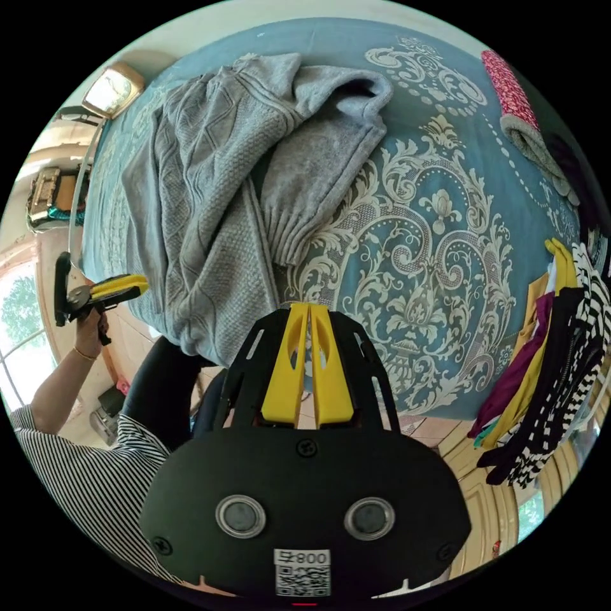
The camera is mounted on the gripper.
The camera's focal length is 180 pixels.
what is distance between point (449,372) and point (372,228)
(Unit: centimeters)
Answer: 22.9 centimeters
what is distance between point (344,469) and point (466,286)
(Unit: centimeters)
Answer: 25.0 centimeters
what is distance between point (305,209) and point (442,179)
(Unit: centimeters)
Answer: 17.8 centimeters
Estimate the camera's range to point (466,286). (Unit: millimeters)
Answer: 176 millimeters
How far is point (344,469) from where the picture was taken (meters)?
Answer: 0.038 meters
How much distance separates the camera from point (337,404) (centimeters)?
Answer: 6.2 centimeters
